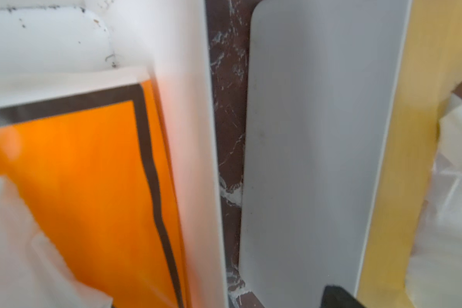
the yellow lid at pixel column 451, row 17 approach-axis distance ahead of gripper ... 2.2 in
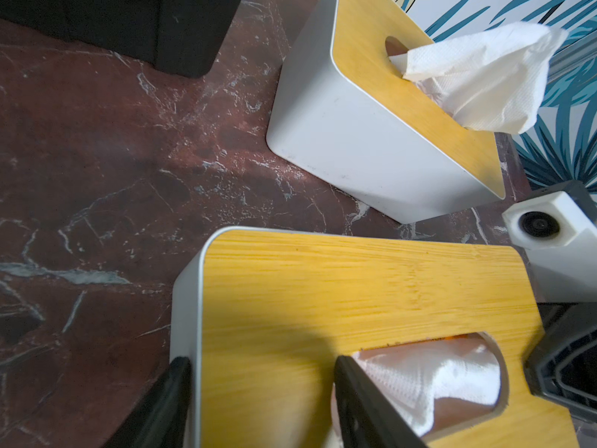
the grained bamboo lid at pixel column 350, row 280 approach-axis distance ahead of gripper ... 1.0 in
